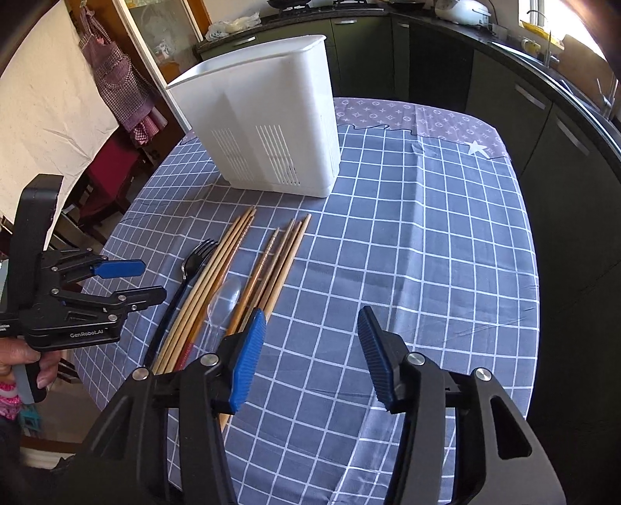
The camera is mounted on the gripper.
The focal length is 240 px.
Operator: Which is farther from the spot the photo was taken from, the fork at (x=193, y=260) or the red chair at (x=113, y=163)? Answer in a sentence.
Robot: That would be the red chair.
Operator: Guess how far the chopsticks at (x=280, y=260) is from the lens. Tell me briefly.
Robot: Close to 223 mm.
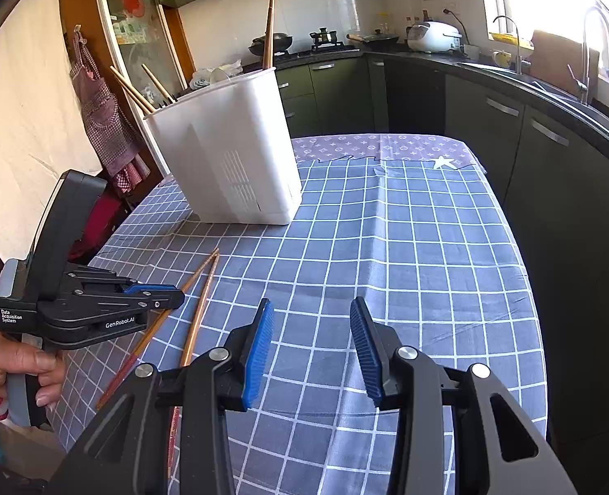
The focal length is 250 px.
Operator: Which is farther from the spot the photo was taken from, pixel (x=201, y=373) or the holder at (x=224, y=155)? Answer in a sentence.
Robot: That would be the holder at (x=224, y=155).
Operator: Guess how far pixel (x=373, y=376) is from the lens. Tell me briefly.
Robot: Close to 75 mm.
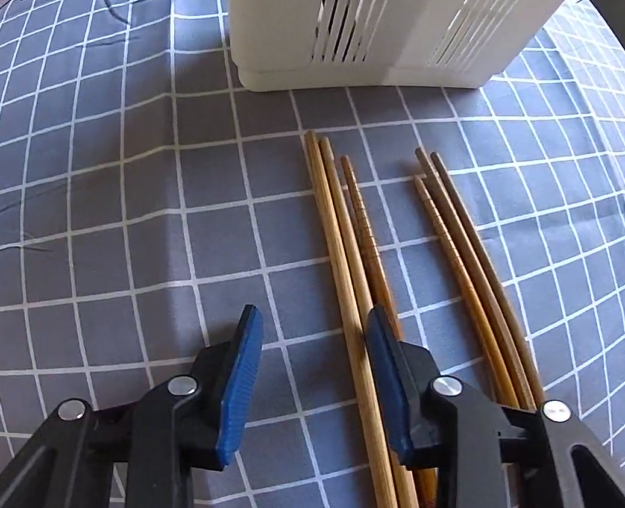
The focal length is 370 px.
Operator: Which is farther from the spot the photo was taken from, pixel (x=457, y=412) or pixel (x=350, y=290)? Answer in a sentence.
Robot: That would be pixel (x=350, y=290).
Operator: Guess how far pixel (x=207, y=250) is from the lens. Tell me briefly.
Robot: Close to 135 mm.
